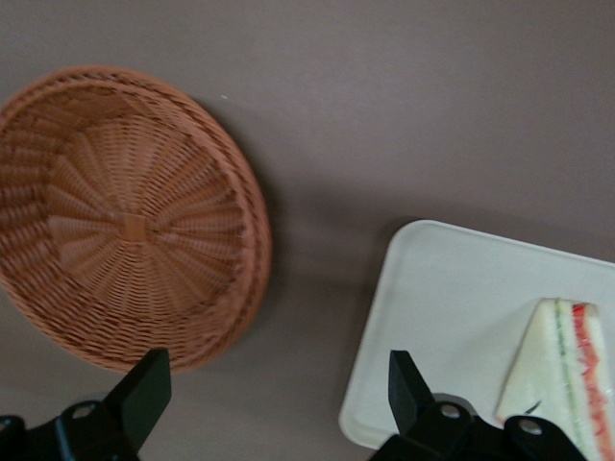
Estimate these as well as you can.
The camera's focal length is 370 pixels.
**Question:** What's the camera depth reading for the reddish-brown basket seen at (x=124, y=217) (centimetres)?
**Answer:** 38 cm

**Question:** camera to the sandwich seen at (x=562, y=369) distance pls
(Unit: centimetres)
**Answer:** 32 cm

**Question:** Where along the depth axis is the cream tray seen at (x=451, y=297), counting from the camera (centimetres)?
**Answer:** 37 cm

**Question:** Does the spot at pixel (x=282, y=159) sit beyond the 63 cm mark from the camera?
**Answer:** no

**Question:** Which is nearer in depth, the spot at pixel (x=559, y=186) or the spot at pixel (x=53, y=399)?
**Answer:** the spot at pixel (x=559, y=186)

